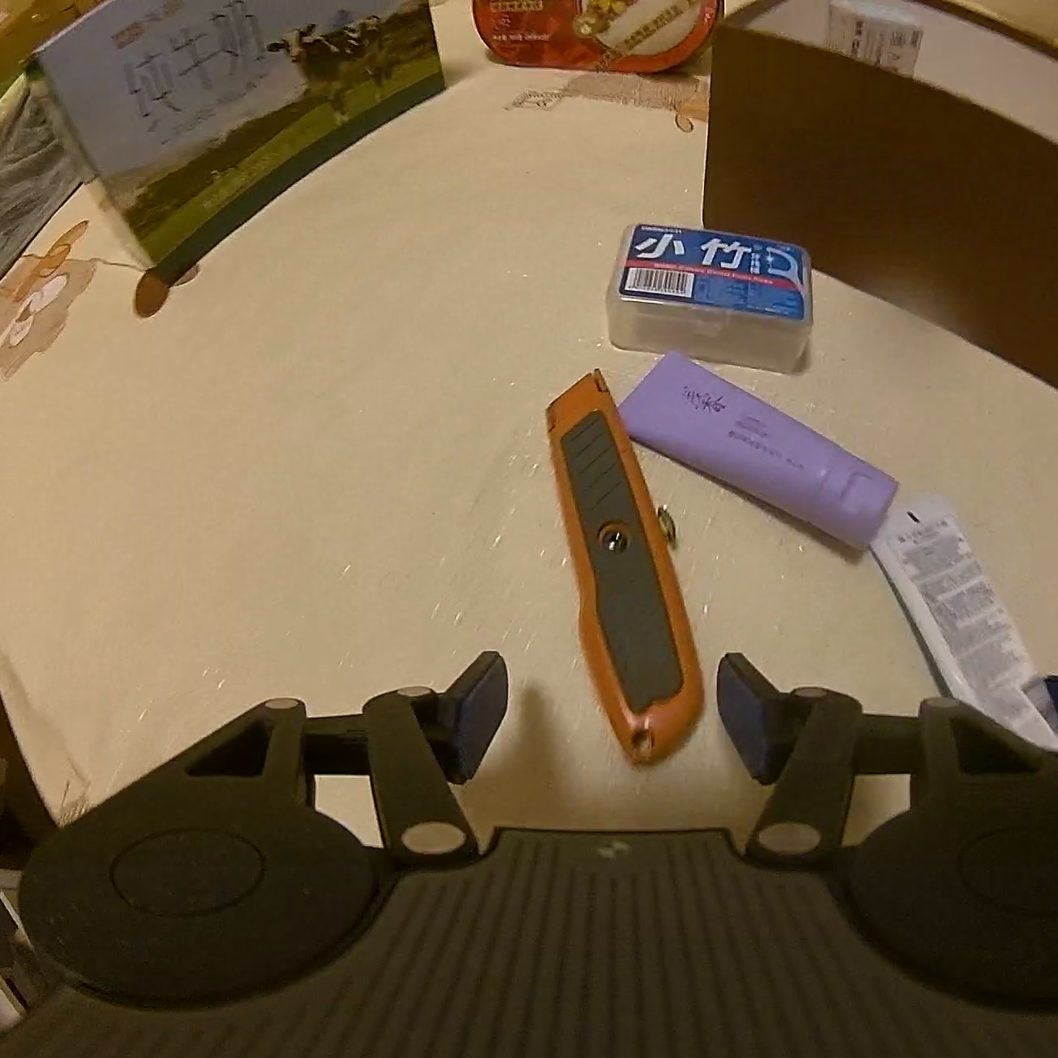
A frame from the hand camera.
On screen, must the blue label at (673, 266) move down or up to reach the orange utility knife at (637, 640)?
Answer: down
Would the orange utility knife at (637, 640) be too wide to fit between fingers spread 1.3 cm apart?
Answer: yes
